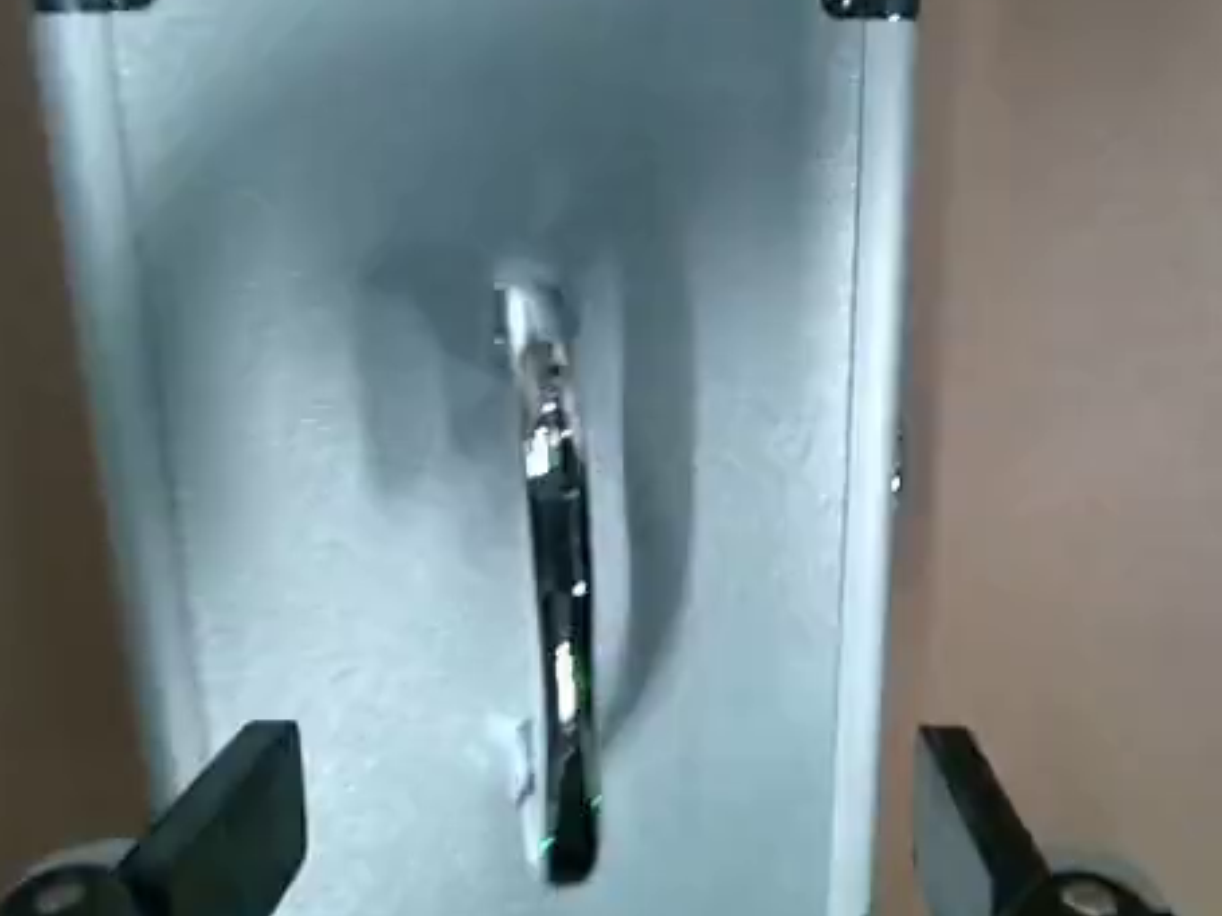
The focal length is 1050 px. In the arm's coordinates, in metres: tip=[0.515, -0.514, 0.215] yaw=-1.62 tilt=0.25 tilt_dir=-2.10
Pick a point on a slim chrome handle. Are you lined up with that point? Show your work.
Slim chrome handle: pixel (533, 318)
Where the gripper would land: (593, 664)
Offset right in the picture ≈ -0.006 m
Offset up in the picture ≈ 0.057 m
Picture right, in the arm's axes = (cos(yaw), sin(yaw)) = (cos(-1.62), sin(-1.62)) = (-0.049, -0.999)
Picture up, in the arm's axes = (-sin(yaw), cos(yaw)) = (0.999, -0.049)
Move = offset right * picture right + offset up * picture up = -0.006 * (-0.049, -0.999) + 0.057 * (0.999, -0.049) = (0.057, 0.003) m
Goal = tip + move = (0.515, -0.514) + (0.057, 0.003) = (0.572, -0.511) m
Length of the move = sqrt(0.057^2 + 0.003^2) = 0.057 m
Lined up (within 0.02 m)? 0.057 >= 0.02, so no
